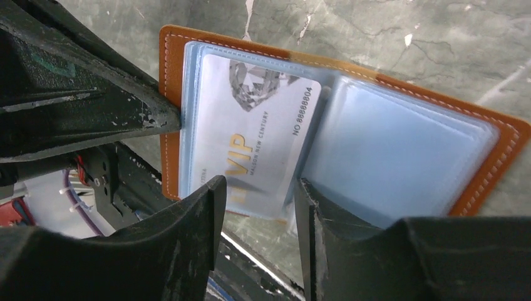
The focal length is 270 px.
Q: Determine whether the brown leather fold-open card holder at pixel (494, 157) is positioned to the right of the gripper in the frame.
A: Yes.
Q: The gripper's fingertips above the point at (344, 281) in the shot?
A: Yes.
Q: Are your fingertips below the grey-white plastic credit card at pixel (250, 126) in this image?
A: Yes.
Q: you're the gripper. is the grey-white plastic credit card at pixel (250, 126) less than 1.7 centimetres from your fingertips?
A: No.
